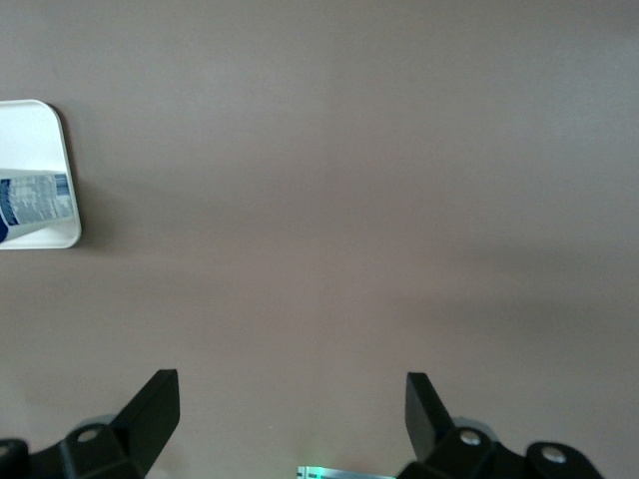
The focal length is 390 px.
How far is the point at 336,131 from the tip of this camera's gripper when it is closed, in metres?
0.42

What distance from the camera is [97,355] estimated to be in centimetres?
65.6

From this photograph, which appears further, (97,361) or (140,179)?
(97,361)

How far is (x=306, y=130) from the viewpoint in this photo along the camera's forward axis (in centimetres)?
53.1

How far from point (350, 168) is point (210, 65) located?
23.9 cm

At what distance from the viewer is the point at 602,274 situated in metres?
0.53

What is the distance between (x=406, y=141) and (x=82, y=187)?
0.49 m

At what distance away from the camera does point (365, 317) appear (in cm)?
58.5

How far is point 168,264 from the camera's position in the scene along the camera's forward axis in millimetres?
602

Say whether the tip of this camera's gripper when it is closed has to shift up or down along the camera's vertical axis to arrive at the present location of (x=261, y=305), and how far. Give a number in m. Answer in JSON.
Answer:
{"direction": "down", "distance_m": 0.041}

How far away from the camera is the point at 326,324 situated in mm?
595

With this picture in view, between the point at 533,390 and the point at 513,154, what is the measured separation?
35.6cm

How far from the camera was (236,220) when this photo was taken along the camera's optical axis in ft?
1.88

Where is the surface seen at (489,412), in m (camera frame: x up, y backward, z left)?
(-0.268, -0.598, -0.261)

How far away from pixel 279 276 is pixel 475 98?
1.204 feet

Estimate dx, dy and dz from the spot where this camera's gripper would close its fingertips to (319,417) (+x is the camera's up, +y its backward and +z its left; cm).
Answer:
(-23.2, -47.1, -0.6)

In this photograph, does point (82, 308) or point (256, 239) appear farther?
point (82, 308)

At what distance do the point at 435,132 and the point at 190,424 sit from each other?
2.035 feet

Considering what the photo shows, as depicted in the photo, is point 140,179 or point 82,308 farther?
point 82,308

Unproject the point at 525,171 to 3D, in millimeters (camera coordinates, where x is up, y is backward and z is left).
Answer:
(93, -511, -271)

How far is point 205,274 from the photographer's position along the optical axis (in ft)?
1.97

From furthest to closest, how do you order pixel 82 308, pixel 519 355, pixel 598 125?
pixel 82 308 → pixel 519 355 → pixel 598 125

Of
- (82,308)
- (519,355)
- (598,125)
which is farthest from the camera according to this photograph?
(82,308)

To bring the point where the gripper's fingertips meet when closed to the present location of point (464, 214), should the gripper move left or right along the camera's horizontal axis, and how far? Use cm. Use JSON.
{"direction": "right", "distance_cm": 20.8}

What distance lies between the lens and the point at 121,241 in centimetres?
60.2

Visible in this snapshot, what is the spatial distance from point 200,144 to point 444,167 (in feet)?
1.13

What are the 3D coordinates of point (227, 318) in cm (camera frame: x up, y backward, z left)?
(-12.3, -61.2, 15.0)
